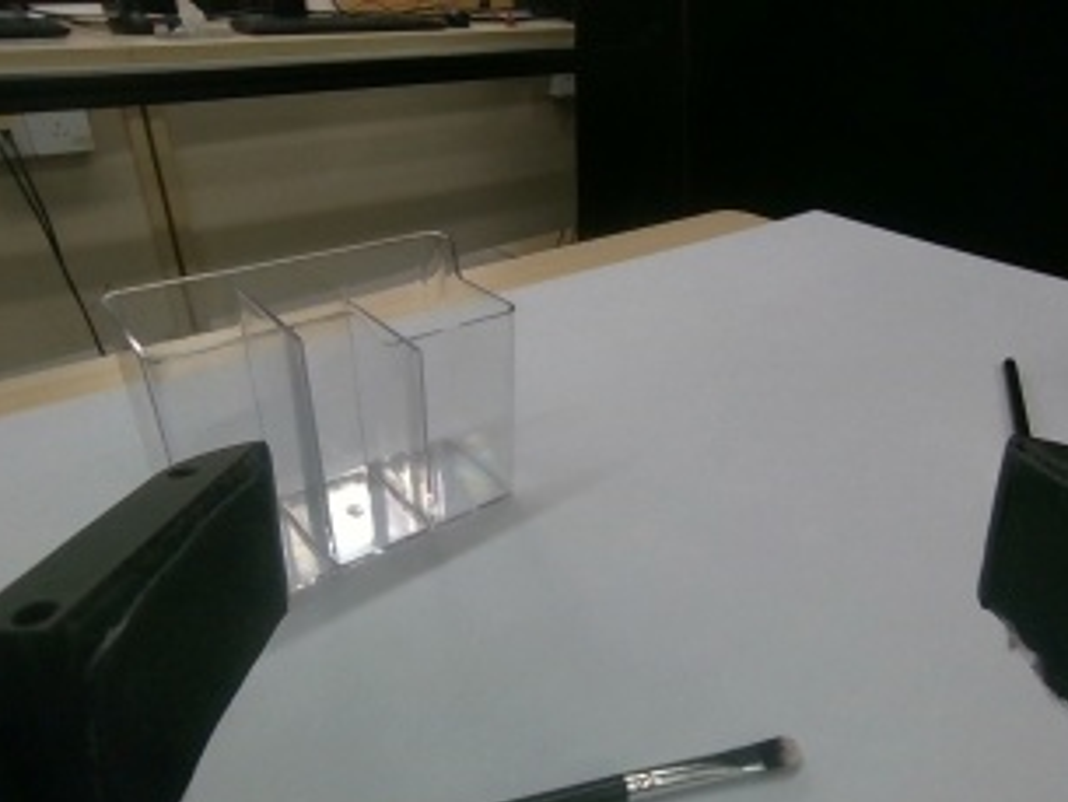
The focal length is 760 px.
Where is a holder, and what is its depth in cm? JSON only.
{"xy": [330, 355], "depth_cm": 24.0}
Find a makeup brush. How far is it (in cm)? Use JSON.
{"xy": [765, 758], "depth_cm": 21.9}
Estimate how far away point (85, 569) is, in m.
0.064
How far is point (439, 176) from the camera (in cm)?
173.9
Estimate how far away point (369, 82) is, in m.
1.129
